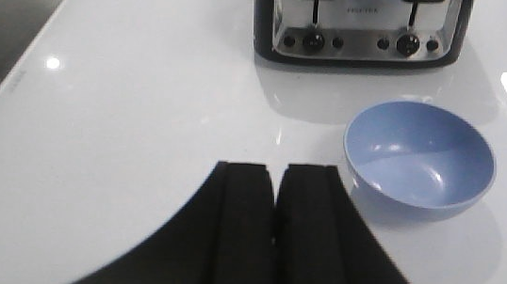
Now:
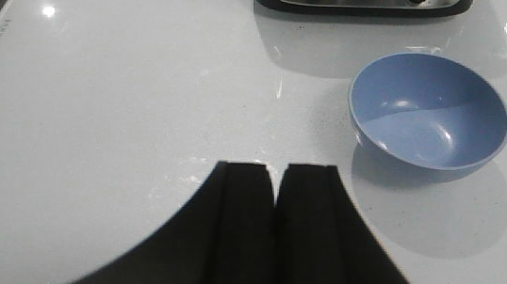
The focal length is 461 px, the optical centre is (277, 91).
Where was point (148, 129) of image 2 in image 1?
[154, 172]
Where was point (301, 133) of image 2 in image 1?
hidden
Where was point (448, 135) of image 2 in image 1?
[438, 177]
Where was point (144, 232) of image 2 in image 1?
hidden
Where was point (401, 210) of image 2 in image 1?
[397, 250]
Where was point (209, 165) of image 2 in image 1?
hidden
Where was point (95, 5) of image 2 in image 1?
[106, 57]
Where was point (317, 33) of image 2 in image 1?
[314, 83]
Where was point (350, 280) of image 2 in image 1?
on the gripper
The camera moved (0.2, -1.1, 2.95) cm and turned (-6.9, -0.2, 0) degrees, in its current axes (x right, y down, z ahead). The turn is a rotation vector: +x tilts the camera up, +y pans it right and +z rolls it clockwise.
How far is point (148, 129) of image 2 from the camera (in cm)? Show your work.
In image 1: (154, 172)
Lens distortion: small
With the camera's turn undone = (154, 172) rotated by (6.9, 0.2, 0) degrees = (157, 116)
Shift in y = 116 − 129 = -13 px
Pixels from centre = 116 − 91 = 25 px
Depth = (focal length × move down − pixels from centre × move ahead) / shift = (461 × (-1.1) − 25 × 2.95) / (-13) = (-507.1 − 73.75) / (-13) = -580.85 / (-13) = 44.7 cm
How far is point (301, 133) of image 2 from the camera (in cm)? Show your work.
In image 1: hidden, so can't triangulate
Depth by eye ≈ 44.8 cm
